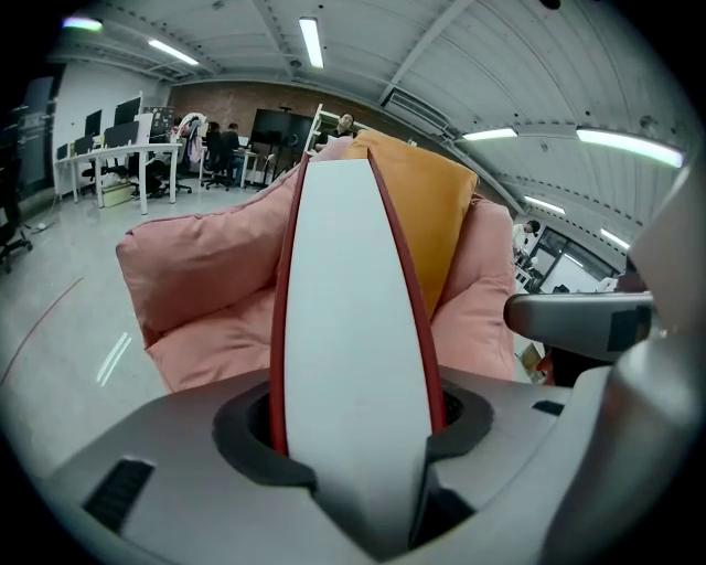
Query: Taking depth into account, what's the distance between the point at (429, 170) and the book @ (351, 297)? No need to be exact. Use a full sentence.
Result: The actual distance between the point at (429, 170) and the book @ (351, 297) is close to 44 cm.
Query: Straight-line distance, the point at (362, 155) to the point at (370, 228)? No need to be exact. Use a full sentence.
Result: The estimated distance from the point at (370, 228) to the point at (362, 155) is 42 cm.
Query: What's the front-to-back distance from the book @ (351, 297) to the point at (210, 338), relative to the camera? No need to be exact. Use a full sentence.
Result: Taking the book @ (351, 297) as the reference, the point at (210, 338) is farther away by 14 cm.
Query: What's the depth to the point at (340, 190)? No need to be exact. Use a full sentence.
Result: In this image, the depth of the point at (340, 190) is roughly 9 cm.
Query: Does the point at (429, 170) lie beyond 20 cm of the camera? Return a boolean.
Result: true
